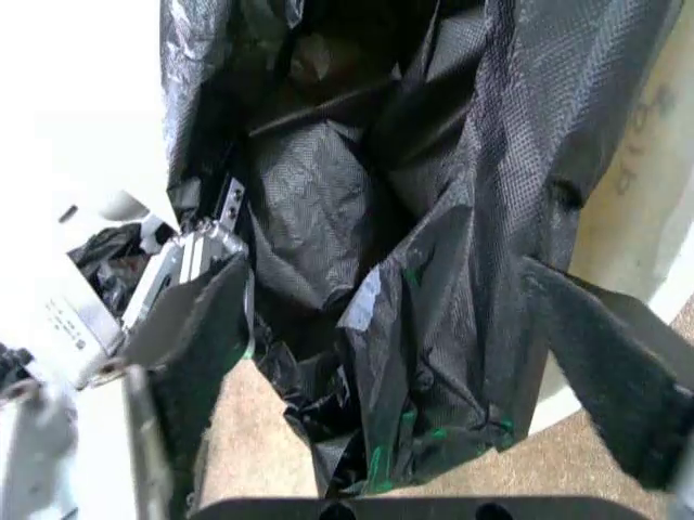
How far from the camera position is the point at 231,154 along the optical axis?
0.720 feet

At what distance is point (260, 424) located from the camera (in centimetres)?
70.4

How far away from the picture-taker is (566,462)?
16.98 inches

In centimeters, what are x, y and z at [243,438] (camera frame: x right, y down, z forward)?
(-19.9, 26.6, 71.1)

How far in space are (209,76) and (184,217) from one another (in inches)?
2.39

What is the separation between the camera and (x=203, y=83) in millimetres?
179

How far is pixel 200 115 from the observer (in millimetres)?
187

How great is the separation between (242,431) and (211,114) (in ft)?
2.063

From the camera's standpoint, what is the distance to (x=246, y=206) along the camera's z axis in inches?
8.62

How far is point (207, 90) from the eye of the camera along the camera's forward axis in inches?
7.20

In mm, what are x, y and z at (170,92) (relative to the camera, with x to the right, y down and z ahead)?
(-87, -65, 179)

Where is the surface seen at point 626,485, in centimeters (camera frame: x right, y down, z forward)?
(32.0, 18.8, 39.0)

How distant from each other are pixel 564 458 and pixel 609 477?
0.046m

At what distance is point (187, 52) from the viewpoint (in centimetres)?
17.4

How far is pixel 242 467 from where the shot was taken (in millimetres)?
687
